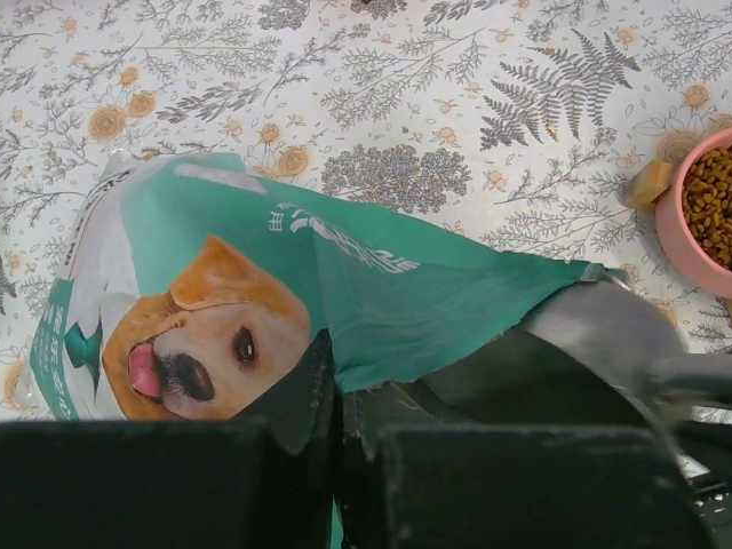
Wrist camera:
Which one is more distant from the lens: the point at (370,331) or the point at (279,32)? -> the point at (279,32)
Is the point at (716,92) nearer to the point the photo was taken from than the point at (18,453)? -> no
Is the point at (522,124) nearer to the point the photo was taken from than the point at (97,484)? -> no
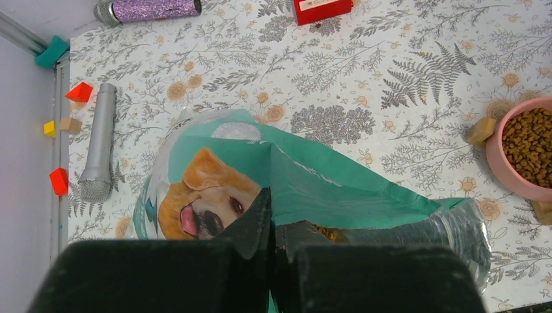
Which one is more distant from the lens: the point at (67,111) or the point at (347,85)? -> the point at (67,111)
Is the point at (432,94) nearer to the point the photo was taken from than the point at (195,197)? -> no
Is the point at (32,139) nearer to the point the photo was taken from than the point at (275,105)? -> no
